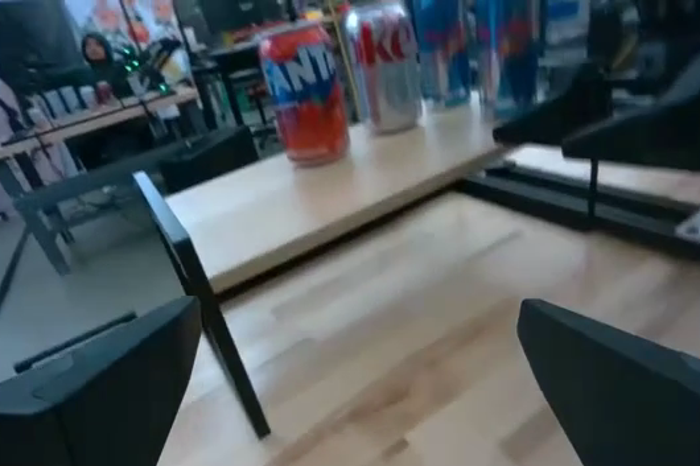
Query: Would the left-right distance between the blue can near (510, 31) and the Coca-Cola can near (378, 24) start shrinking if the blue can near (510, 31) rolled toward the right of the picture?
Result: no
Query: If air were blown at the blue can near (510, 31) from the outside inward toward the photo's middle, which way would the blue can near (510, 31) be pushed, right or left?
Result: left
